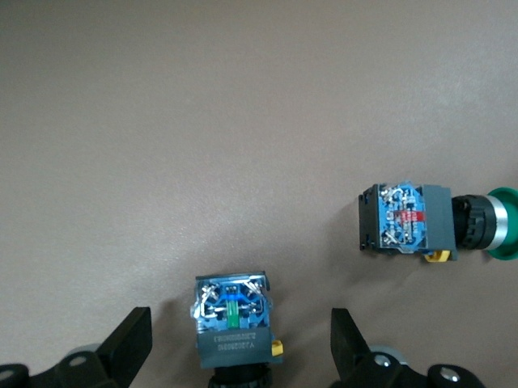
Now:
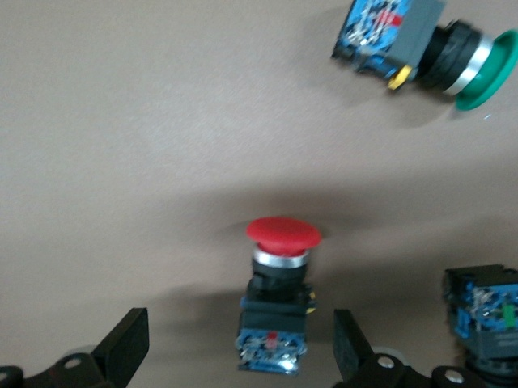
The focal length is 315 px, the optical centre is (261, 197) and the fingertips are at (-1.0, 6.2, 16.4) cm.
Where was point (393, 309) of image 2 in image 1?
out of view
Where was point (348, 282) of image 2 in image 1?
out of view
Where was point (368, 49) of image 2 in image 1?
[407, 248]
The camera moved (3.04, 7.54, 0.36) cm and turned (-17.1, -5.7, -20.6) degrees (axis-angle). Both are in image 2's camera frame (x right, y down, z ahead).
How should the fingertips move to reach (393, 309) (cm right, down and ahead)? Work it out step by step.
Same point in image 1: out of view, so can't triangulate
Depth ≈ 18.4 cm
Right of the camera ≈ 7.8 cm
Down from the camera ≈ 6.7 cm
Offset = (right, down, depth) - fingertips = (7.8, 6.7, 18.4) - (-1.0, 6.2, 16.4) = (8.8, 0.5, 2.0) cm
Between the fingers? no
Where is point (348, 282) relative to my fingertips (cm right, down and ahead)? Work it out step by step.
Same point in image 1: out of view, so can't triangulate
Depth ≈ 18.3 cm
Right of the camera = (x - centre x) × depth / focal length = (348 - 261) × 18.3 / 315 = 5.1 cm
Down from the camera = (y - centre y) × depth / focal length = (282 - 197) × 18.3 / 315 = 4.9 cm
Offset = (right, down, depth) - fingertips = (5.1, 4.9, 18.3) - (-1.0, 6.2, 16.4) = (6.1, -1.3, 1.9) cm
Between the fingers? no
